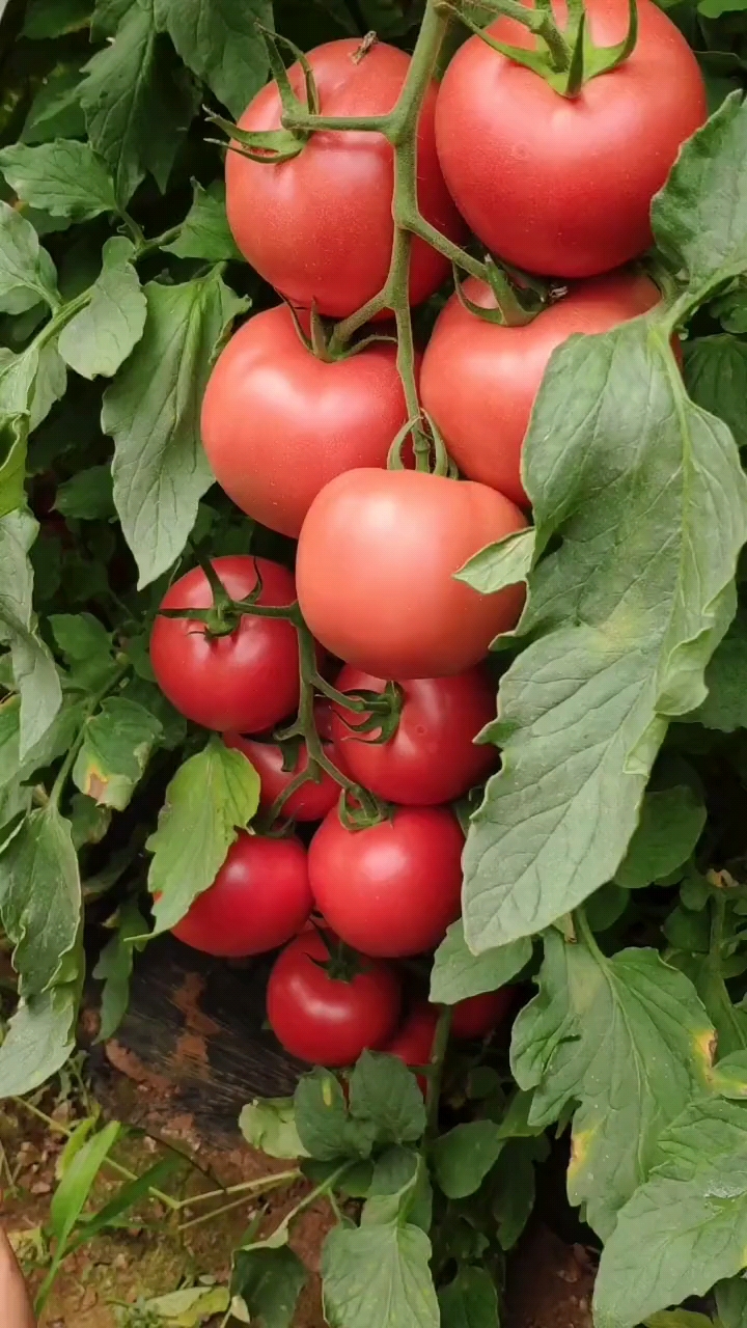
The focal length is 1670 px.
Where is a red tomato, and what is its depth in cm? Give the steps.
Location: (338, 189)
Edges: (322, 311), (356, 40)
Apparent size = √((356 - 322)² + (311 - 40)²) = 273 px
True size ≈ 7.9 cm
Depth = focal length × true size / apparent size = 1670 × 7.9 / 273 = 48.3 cm
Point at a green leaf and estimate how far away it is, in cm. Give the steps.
Location: (166, 418)
Edges: (140, 583), (188, 283)
Apparent size = √((188 - 140)² + (583 - 283)²) = 304 px
True size ≈ 9.9 cm
Depth = focal length × true size / apparent size = 1670 × 9.9 / 304 = 54.4 cm
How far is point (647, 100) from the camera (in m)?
0.438
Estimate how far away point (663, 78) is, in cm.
44.1
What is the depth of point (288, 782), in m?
0.631
